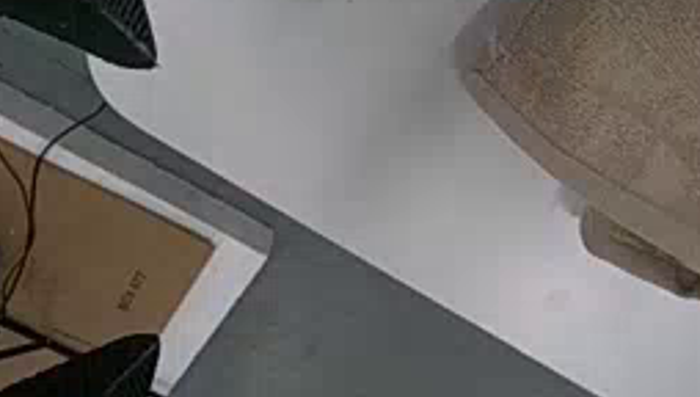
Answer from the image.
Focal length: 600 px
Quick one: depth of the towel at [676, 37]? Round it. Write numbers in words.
Twenty-three centimetres
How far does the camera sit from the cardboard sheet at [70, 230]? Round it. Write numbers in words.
One hundred thirteen centimetres
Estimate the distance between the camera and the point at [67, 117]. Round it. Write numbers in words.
One hundred thirteen centimetres
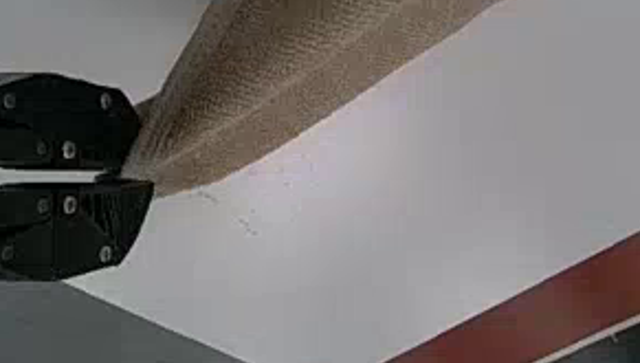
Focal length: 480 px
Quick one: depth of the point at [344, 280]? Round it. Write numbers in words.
Forty-two centimetres
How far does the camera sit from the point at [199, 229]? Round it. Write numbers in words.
Thirty-five centimetres
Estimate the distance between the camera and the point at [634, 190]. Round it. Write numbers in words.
Forty-one centimetres
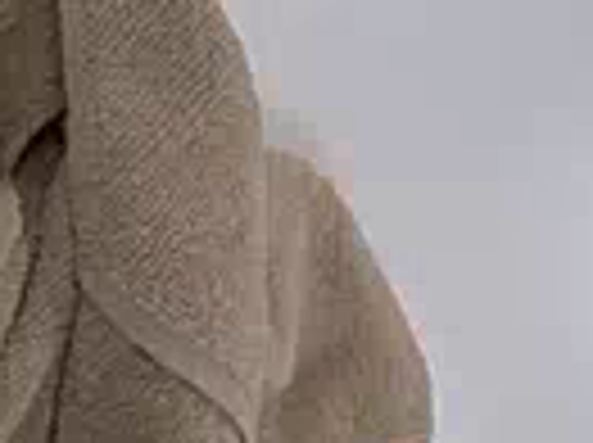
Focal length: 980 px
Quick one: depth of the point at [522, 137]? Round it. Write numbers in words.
Forty-six centimetres
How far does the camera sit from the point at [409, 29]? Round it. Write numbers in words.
Forty centimetres
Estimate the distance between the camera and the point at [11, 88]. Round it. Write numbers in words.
Twenty-eight centimetres
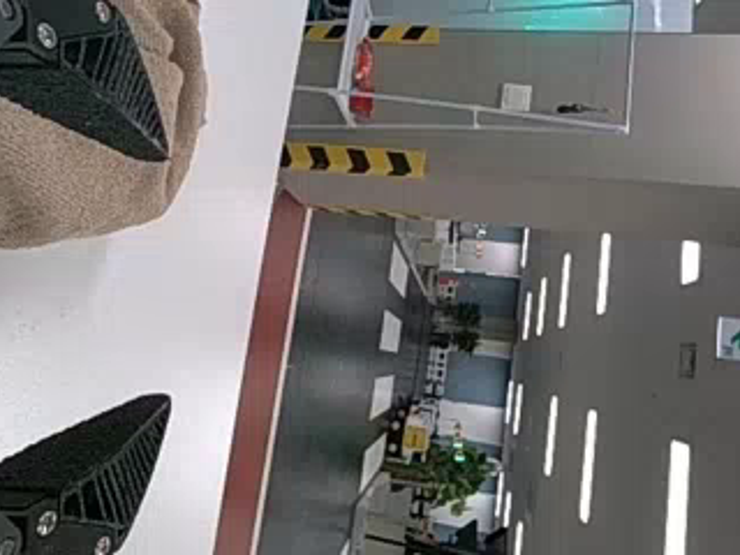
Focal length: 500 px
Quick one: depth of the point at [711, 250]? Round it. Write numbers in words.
Three hundred fifty-six centimetres
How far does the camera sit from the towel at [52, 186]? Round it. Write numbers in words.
Twenty-one centimetres
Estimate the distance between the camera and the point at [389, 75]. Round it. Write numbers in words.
Two hundred thirty-five centimetres
